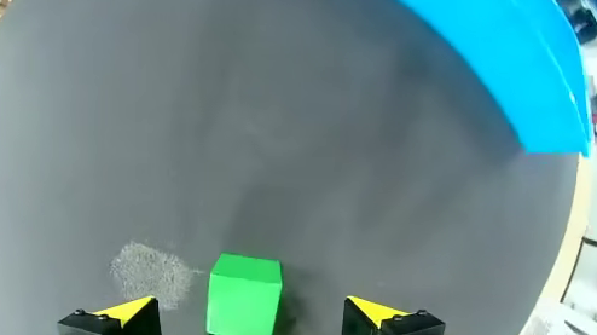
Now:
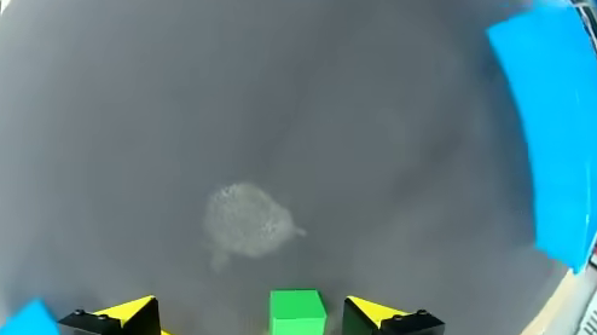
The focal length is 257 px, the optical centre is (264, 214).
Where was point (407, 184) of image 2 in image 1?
[281, 174]
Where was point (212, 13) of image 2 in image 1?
[63, 114]
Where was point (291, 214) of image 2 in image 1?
[177, 259]
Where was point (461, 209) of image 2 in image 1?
[374, 167]
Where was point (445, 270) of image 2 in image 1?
[394, 245]
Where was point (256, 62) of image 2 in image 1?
[99, 138]
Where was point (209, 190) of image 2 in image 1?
[110, 263]
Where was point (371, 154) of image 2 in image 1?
[222, 165]
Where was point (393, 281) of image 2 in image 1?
[327, 285]
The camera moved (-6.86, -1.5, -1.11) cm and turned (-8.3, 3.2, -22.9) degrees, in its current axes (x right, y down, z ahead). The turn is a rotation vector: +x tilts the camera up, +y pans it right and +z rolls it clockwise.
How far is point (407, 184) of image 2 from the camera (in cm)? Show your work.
Match in image 1: (281, 174)
Lens distortion: too large to triangulate
Depth ≈ 12.6 cm
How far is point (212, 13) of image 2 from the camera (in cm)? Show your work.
Match in image 1: (63, 114)
Lens distortion: too large to triangulate
Depth ≈ 10.9 cm
